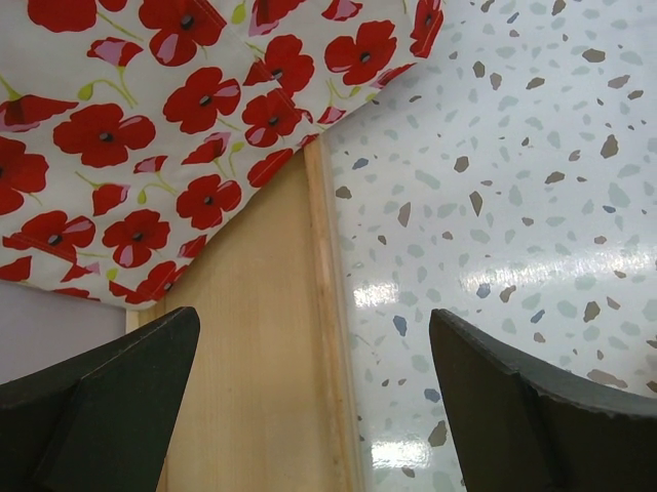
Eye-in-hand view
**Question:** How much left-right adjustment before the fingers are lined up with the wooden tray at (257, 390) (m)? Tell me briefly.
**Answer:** Looks like 0.075 meters to the left.

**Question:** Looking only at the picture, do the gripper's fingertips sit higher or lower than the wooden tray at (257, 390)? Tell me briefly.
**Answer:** The gripper's fingertips are higher in the picture.

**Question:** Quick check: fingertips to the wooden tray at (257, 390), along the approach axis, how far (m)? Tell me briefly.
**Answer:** I'd say 0.093 meters.

